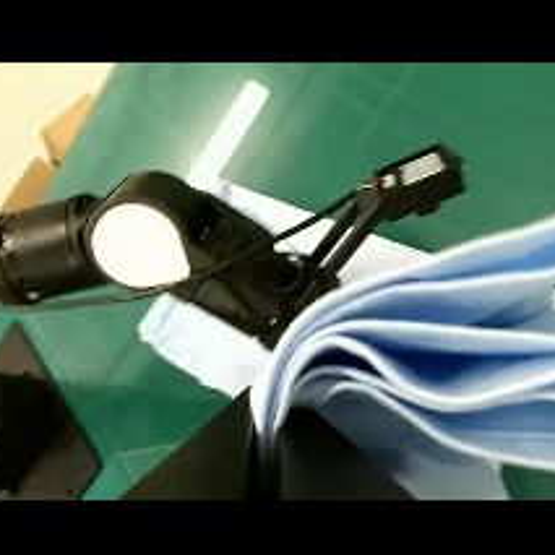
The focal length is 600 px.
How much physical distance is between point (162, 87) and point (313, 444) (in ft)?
2.273

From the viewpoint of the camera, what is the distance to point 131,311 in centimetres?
68.4

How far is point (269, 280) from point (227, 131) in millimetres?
326

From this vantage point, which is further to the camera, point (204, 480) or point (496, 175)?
point (496, 175)

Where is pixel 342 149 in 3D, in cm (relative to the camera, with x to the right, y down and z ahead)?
(5.9, -11.7, 56.5)

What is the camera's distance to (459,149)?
0.498m

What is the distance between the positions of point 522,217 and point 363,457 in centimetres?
38.3

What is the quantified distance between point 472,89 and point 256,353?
288 mm

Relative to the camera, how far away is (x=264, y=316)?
37.8 centimetres

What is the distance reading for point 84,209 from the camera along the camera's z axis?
0.392 meters

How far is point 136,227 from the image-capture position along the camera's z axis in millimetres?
364

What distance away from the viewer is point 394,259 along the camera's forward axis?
1.644 feet

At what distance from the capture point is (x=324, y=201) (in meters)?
0.562

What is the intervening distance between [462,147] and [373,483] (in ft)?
1.425

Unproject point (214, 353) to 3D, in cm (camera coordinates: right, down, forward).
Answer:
(-6.2, 7.5, 58.9)

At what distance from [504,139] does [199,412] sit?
1.194 feet

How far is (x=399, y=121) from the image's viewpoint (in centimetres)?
53.6

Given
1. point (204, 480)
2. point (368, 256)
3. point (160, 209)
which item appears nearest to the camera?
point (204, 480)

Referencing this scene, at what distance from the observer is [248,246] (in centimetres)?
37.8

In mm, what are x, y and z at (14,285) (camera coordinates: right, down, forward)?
(-187, 5, 414)

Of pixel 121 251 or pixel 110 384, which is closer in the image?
pixel 121 251

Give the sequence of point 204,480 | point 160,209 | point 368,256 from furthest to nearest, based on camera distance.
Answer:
1. point 368,256
2. point 160,209
3. point 204,480

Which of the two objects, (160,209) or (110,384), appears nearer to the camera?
(160,209)
